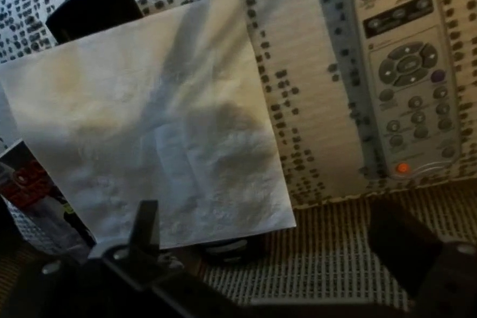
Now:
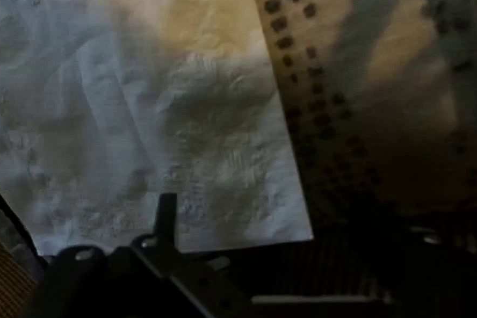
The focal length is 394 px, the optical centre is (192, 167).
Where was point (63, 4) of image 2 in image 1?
[148, 103]
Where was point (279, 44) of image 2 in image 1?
[277, 125]
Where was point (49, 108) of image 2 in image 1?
[130, 161]
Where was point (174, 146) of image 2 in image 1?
[217, 182]
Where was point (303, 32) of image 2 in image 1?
[291, 121]
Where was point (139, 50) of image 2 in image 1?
[198, 130]
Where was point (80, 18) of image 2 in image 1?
[159, 111]
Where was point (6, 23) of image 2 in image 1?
[103, 112]
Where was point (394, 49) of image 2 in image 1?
[336, 132]
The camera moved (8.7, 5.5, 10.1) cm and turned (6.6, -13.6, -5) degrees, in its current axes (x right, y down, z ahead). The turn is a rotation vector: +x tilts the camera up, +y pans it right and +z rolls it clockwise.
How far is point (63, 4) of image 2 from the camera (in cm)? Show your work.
In image 1: (148, 103)
Lens distortion: small
Without the rotation = (148, 103) rotated by (-6.6, 13.6, 5) degrees = (246, 149)
Parallax in x = 246 - 63 = 183 px
Pixels from centre = 246 - 192 = 54 px
Depth = (focal length * move right - pixels from centre * move ahead) / parallax = (394 * 8.7 - 54 * 10.1) / 183 = (3427.8 - 545.4) / 183 = 2882.4 / 183 = 15.8 cm
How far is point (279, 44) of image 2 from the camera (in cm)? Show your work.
In image 1: (277, 125)
Lens distortion: small
Without the rotation = (277, 125) rotated by (-6.6, 13.6, 5) degrees = (383, 182)
Parallax in y = 182 - 44 = 138 px
Pixels from centre = 182 - 167 = 15 px
Depth = (focal length * move down - pixels from centre * move ahead) / parallax = (394 * 5.5 - 15 * 10.1) / 138 = (2167 - 151.5) / 138 = 2015.5 / 138 = 14.6 cm
